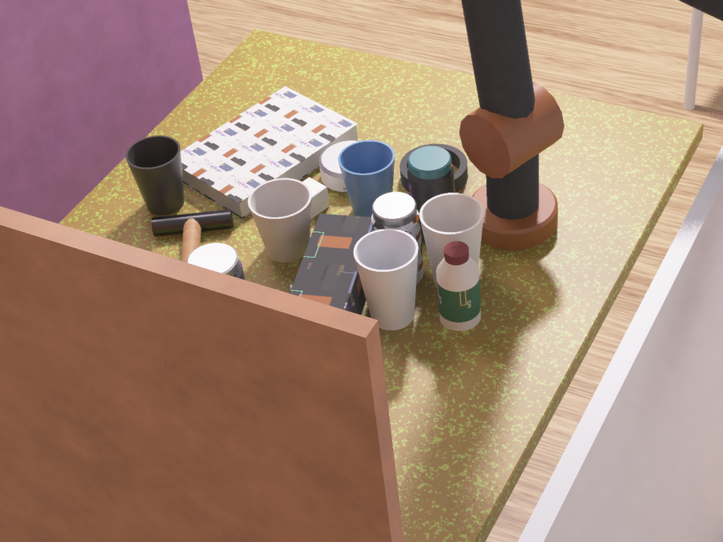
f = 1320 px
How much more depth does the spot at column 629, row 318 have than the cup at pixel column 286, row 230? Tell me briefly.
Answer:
Close to 1.08 meters.
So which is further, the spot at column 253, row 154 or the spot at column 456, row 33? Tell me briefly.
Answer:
The spot at column 456, row 33 is further.
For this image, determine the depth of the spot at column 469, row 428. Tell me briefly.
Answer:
Estimated at 1.53 meters.
